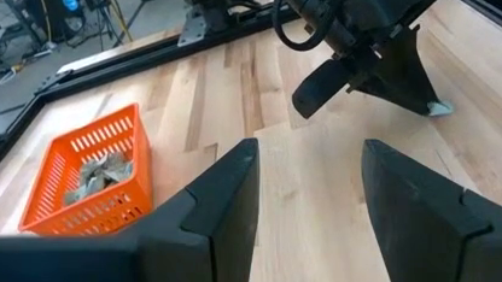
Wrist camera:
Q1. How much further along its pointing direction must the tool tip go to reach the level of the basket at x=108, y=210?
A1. Approximately 8.0 inches

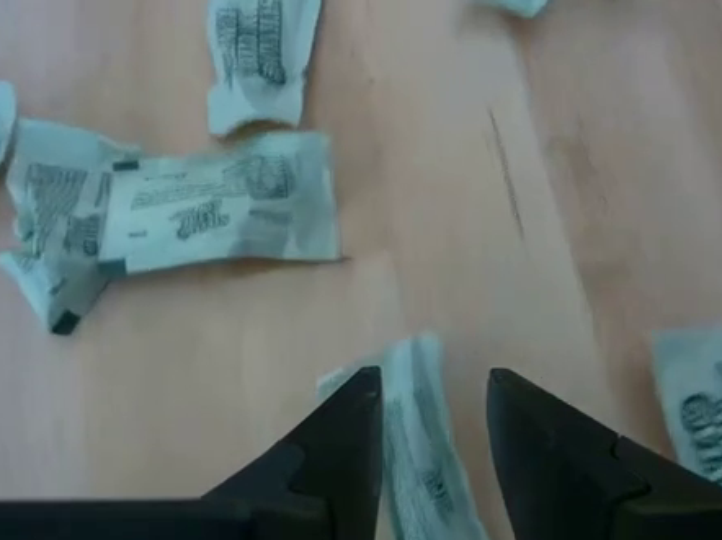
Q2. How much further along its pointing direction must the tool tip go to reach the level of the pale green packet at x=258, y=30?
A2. Approximately 2.6 inches

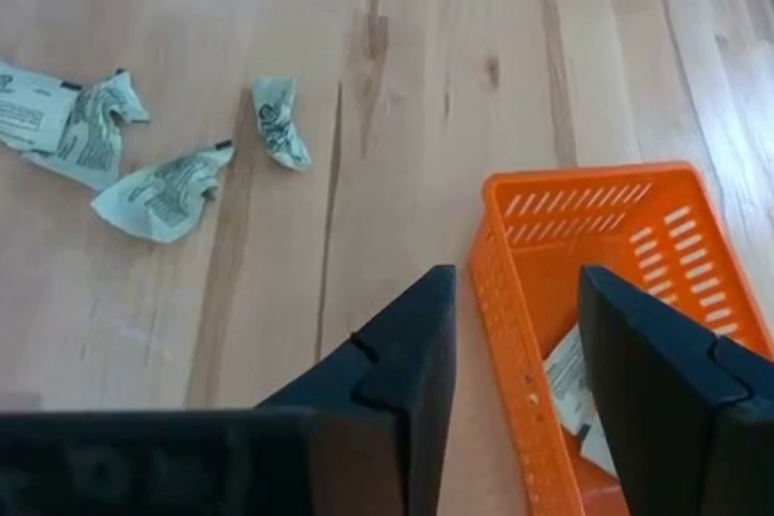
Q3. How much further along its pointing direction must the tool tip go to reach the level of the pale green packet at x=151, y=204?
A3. Approximately 4.3 inches

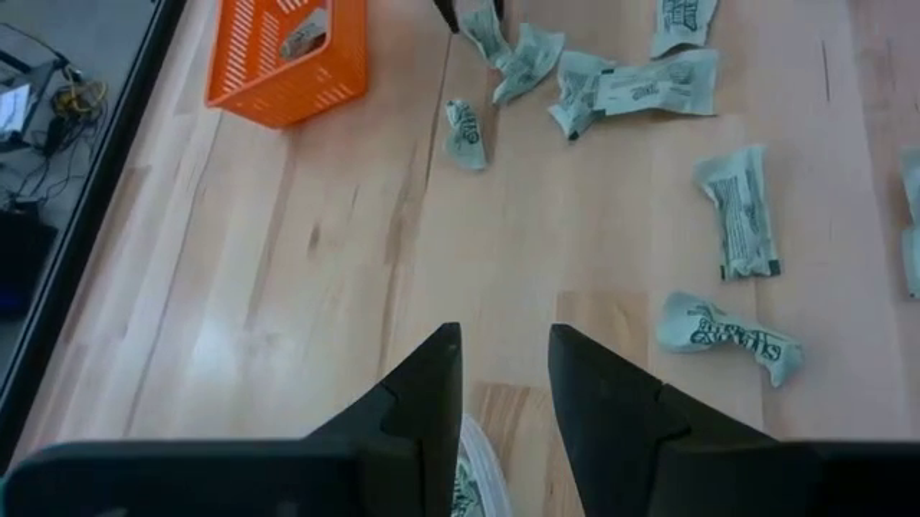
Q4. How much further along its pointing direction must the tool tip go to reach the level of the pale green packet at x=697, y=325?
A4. Approximately 3.1 inches

